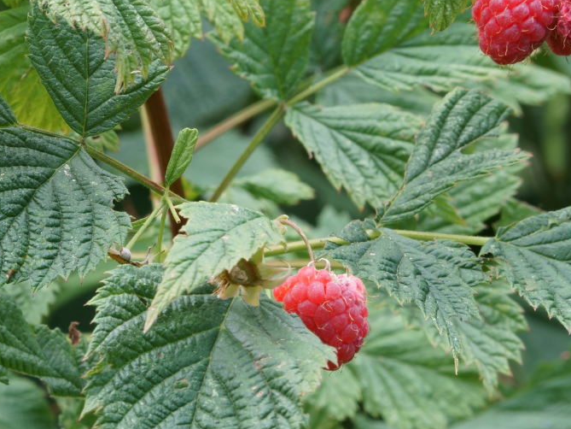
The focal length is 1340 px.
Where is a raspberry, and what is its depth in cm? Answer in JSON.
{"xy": [329, 308], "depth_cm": 25.6}
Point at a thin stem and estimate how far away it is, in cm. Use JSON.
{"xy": [250, 149], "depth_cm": 34.1}
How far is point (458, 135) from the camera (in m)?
0.296
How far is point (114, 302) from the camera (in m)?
0.253
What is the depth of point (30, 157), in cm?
26.9
